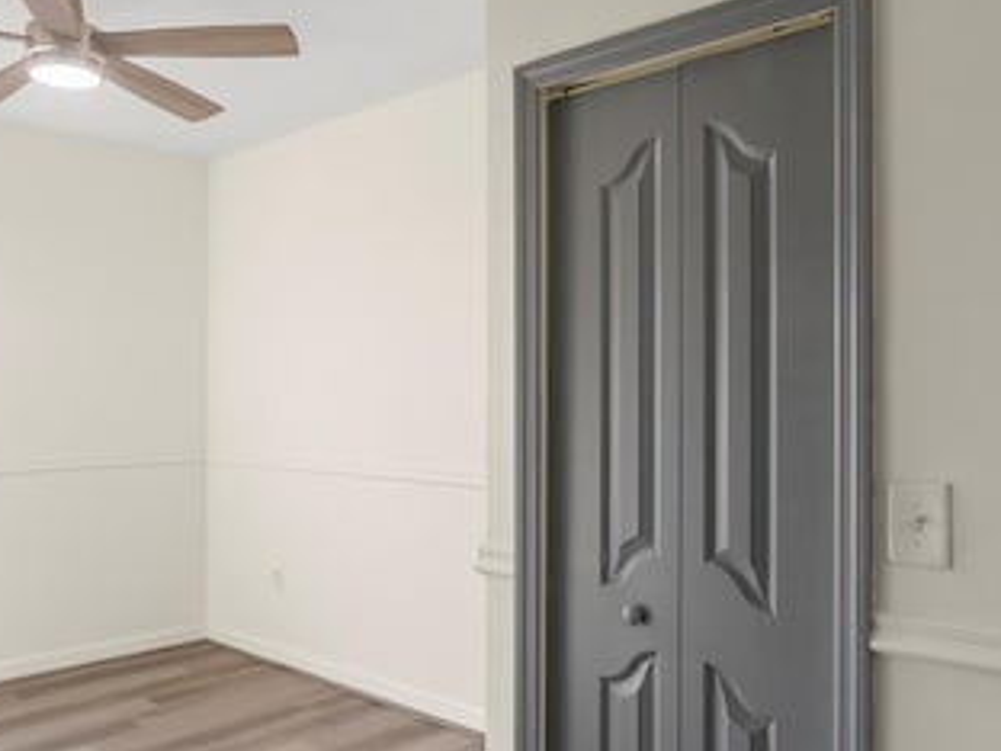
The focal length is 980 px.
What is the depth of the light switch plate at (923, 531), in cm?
147.5
